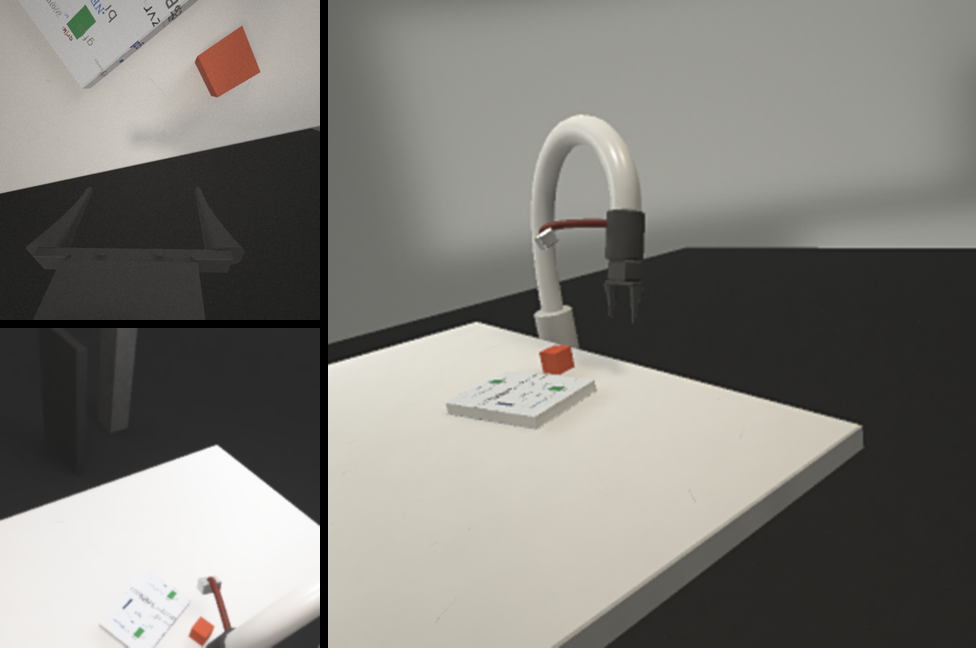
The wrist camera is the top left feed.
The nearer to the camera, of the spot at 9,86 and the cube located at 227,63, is the cube located at 227,63.
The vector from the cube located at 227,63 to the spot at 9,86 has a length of 25.2 centimetres.
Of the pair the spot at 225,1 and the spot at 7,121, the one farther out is the spot at 7,121.
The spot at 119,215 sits 111.8 centimetres from the camera.
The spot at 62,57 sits 18.1 centimetres from the camera.
